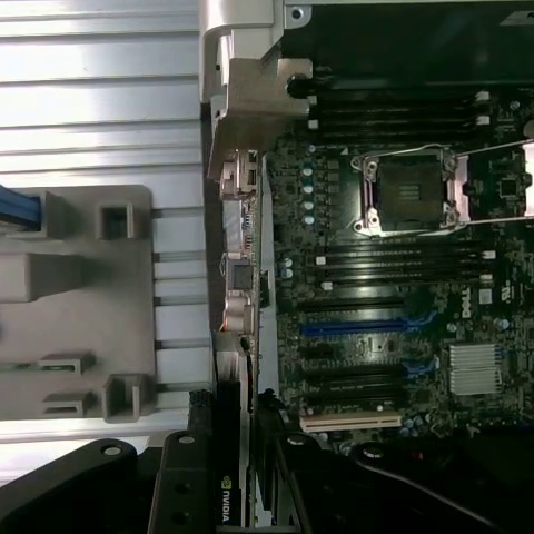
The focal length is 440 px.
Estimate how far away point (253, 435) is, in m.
0.134
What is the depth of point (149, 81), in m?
0.394
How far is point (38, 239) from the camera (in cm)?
36.5
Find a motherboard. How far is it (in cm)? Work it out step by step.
Position in the image: (423, 245)
Opposite edges: (417, 91), (417, 435)
Size in pixels = 435 − 91 = 344 px
True size ≈ 30.4 cm
Depth = focal length × true size / size in pixels = 440 × 30.4 / 344 = 38.9 cm
